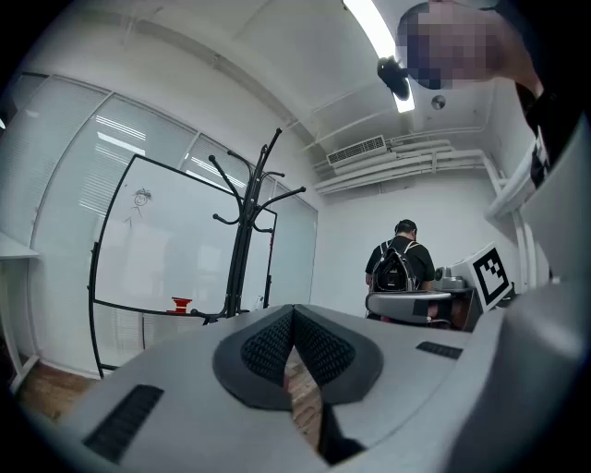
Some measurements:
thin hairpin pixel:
not found
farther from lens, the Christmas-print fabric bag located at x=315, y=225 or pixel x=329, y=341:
no Christmas-print fabric bag in view
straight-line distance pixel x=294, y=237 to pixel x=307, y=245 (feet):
1
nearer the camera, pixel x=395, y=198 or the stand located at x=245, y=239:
stand located at x=245, y=239
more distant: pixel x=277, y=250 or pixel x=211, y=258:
pixel x=277, y=250
